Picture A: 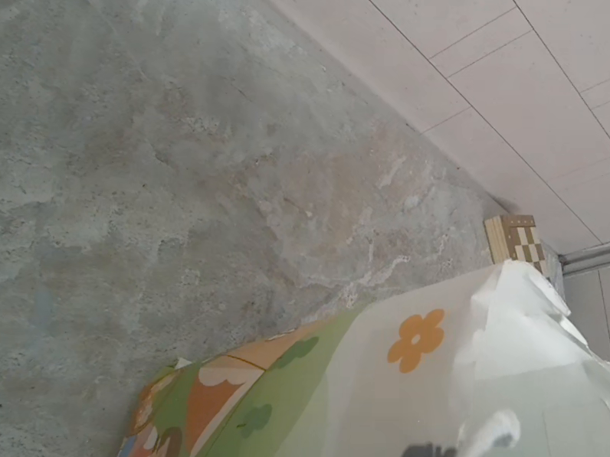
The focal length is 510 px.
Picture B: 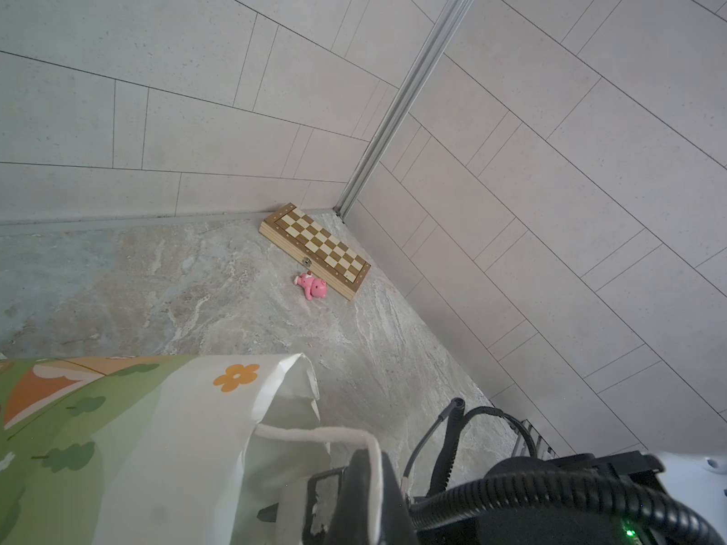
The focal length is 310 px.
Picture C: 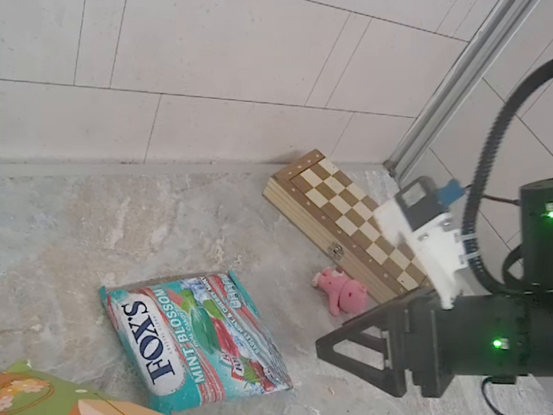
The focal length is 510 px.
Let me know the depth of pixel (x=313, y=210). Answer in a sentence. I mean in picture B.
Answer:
It's 0.863 m away.
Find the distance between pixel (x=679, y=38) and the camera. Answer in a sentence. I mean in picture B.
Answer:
I'd say 0.514 m.
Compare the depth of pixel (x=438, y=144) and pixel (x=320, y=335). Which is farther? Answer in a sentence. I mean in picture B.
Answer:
It's pixel (x=438, y=144).
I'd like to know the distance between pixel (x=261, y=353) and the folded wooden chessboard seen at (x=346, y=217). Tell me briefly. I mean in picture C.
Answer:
roughly 0.245 m
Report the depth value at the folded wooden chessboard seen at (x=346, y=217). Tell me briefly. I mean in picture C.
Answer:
Somewhere near 0.685 m.
